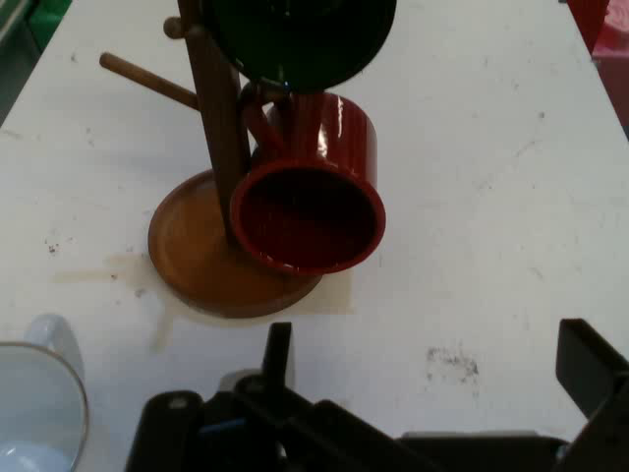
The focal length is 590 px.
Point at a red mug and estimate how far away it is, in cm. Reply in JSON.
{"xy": [309, 216], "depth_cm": 44.6}
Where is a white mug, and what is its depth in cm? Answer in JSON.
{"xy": [55, 381], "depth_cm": 31.4}
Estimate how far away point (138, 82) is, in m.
0.359
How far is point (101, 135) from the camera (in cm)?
57.6
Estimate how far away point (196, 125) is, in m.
0.580
